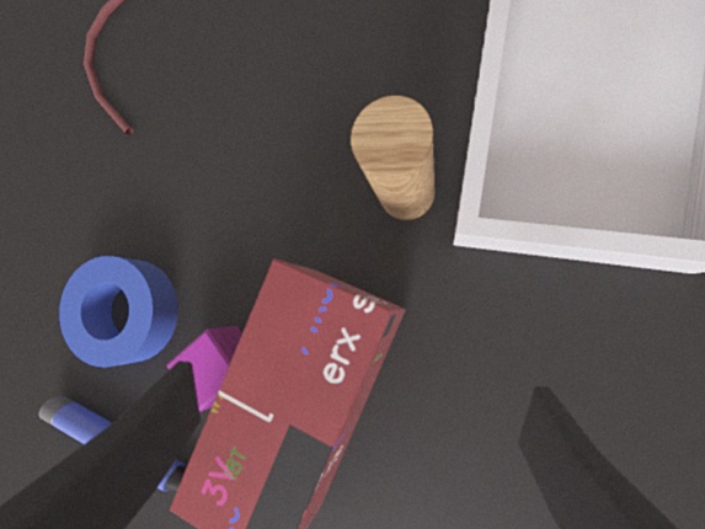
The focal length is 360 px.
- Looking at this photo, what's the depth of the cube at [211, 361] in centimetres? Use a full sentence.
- Looking through the camera, the cube at [211, 361] is about 17.3 centimeters away.
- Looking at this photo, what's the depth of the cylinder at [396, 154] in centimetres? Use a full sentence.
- Looking through the camera, the cylinder at [396, 154] is about 12.6 centimeters away.
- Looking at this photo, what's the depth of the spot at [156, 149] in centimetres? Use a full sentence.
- Looking through the camera, the spot at [156, 149] is about 23.0 centimeters away.
